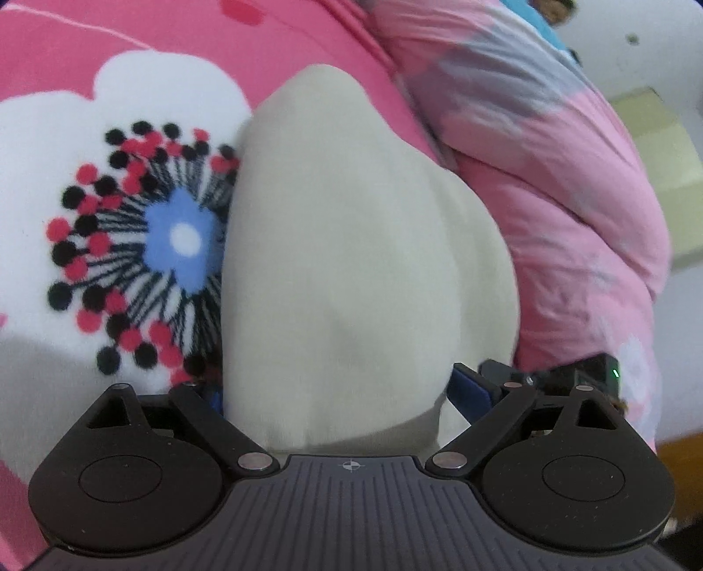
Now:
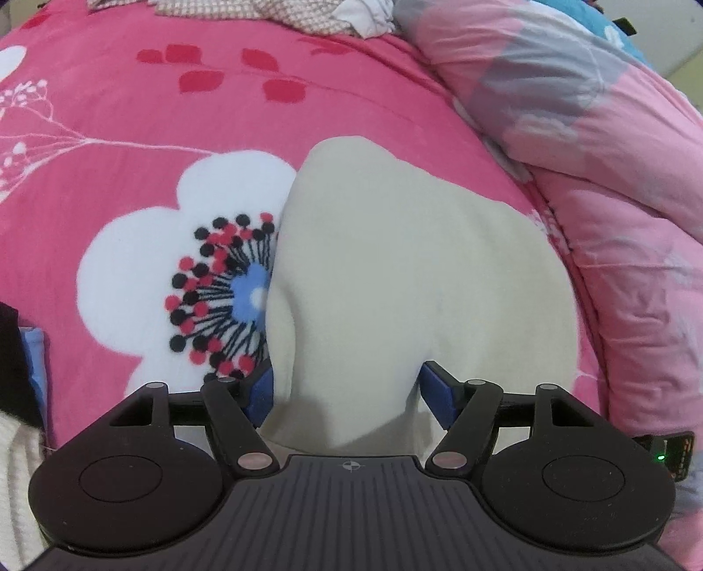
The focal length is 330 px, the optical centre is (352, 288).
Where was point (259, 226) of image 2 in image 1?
[191, 144]
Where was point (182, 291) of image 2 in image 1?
[76, 213]
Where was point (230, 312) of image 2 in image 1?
[140, 253]
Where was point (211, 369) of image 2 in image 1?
[108, 341]
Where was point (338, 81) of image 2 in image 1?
[295, 20]
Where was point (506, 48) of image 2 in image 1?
[472, 39]
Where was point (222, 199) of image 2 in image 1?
[149, 101]
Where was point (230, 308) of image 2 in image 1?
[140, 248]
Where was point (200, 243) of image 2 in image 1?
[111, 148]
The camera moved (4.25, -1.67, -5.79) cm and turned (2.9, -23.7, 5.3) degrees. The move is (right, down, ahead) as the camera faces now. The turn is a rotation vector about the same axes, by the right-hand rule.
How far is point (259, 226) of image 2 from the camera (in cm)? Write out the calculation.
Match in image 1: (191, 144)
Lens distortion: too large to triangulate
Estimated depth ~ 22.3 cm
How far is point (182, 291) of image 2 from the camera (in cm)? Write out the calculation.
Match in image 1: (76, 213)
Lens distortion: too large to triangulate
Estimated depth ~ 18.4 cm
